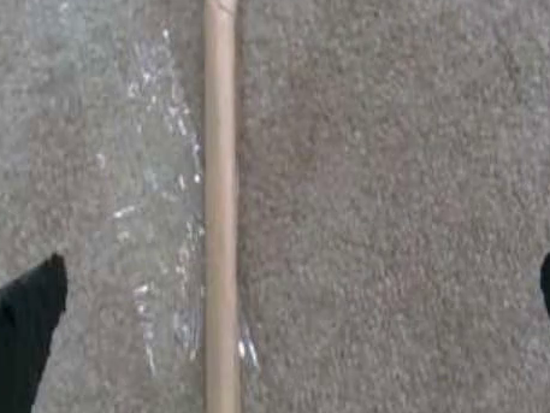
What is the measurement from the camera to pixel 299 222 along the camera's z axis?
9.70 inches

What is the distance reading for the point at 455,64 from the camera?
26.9cm

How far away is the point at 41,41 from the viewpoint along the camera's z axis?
0.803 feet

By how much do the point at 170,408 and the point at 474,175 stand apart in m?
0.150

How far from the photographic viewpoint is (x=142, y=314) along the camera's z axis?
0.754 ft

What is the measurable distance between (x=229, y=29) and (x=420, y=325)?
0.121 metres

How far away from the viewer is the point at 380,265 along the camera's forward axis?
0.247 meters

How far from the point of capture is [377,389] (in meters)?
0.237

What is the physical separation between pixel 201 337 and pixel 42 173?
8.1cm

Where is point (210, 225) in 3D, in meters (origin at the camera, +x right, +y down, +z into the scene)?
(-0.026, 0.006, 0.232)

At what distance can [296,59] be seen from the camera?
25.9cm

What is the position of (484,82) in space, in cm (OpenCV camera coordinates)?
(9.4, -4.1, 27.0)

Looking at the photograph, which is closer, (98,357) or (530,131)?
(98,357)

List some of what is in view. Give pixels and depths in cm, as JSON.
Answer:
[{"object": "thin wooden stick", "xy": [223, 328], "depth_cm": 22.3}]

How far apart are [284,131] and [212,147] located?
0.110 feet

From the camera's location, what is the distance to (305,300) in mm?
240
